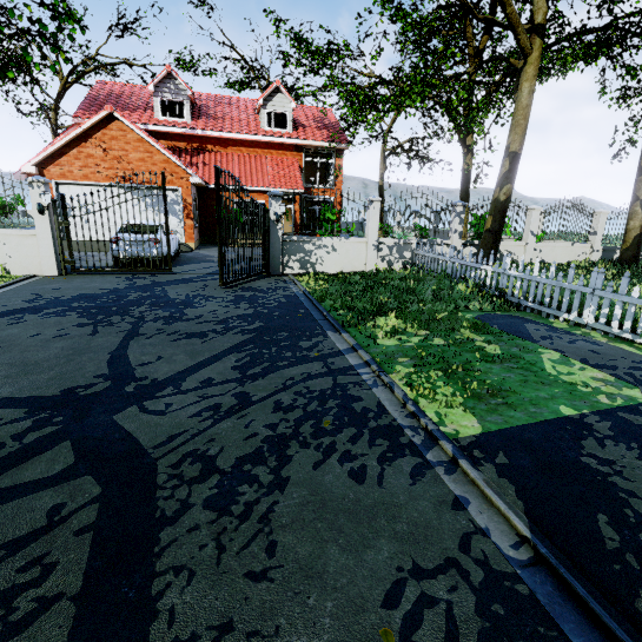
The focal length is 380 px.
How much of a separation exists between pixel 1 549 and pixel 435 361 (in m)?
4.63

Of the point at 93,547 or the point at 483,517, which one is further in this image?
the point at 483,517

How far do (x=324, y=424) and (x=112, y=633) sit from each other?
7.01 ft

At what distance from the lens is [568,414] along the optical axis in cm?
381

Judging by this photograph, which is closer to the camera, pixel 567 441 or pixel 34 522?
pixel 34 522

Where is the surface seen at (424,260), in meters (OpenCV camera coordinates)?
(3.82, -2.21, 13.60)

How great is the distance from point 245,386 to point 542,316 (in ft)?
21.5

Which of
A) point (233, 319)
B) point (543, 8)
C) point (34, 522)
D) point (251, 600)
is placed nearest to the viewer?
point (251, 600)

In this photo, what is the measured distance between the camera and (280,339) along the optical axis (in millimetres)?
6116

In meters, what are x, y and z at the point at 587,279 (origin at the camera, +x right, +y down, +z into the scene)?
(7.66, -1.19, 10.40)

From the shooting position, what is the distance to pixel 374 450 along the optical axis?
3315mm

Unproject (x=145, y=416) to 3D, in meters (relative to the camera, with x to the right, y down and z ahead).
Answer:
(-1.70, 0.93, 3.79)

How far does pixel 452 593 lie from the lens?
2.06 metres

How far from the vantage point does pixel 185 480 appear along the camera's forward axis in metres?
2.92

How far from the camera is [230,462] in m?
3.13

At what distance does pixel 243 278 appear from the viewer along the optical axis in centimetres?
1079

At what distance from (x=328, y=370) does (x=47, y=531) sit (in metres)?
3.17

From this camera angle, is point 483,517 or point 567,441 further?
point 567,441

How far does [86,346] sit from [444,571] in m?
5.41

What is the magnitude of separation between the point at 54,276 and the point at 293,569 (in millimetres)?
11712

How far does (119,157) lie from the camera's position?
56.2ft

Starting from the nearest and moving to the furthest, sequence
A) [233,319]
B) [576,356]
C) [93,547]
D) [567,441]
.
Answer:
[93,547], [567,441], [576,356], [233,319]

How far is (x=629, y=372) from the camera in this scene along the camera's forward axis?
476 cm
